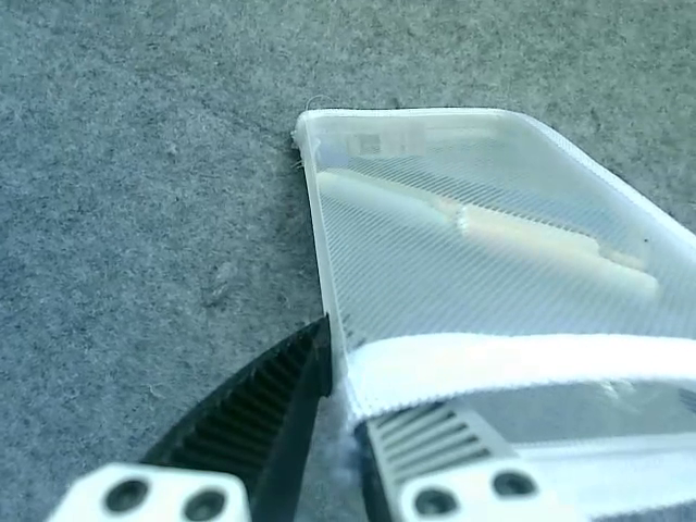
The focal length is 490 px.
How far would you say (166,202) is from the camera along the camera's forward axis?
0.27 metres

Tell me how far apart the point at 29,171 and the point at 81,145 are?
31 millimetres

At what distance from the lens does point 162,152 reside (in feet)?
0.90

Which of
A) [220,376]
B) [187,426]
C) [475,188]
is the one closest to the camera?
[187,426]

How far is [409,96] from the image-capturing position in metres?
0.28

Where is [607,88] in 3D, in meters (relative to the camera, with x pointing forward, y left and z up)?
(0.282, -0.149, 0.099)

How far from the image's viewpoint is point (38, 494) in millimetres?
256

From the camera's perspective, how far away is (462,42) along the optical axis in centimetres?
28.2

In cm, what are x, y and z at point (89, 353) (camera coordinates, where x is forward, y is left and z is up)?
(26.3, 13.8, -4.9)

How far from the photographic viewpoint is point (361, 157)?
0.860ft

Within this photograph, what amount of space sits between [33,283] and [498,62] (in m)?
0.28

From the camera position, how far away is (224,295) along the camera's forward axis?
10.52 inches

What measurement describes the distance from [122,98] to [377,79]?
0.471 ft

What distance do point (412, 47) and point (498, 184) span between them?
99mm

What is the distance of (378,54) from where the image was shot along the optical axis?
11.03 inches

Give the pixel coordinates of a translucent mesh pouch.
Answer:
[479, 262]

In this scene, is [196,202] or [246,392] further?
[196,202]

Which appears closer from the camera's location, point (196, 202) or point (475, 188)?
point (475, 188)
